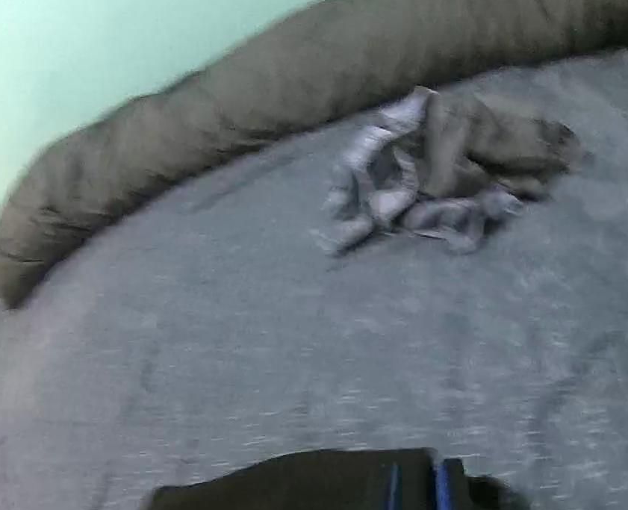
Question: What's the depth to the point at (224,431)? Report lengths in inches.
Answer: 12.3 in

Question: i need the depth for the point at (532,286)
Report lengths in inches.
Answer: 10.3 in

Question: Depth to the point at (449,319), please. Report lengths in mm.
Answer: 279 mm

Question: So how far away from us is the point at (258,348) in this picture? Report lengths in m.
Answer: 0.364 m

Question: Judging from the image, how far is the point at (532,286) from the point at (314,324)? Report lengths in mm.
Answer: 165 mm

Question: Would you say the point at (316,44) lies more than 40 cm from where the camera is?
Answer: Yes

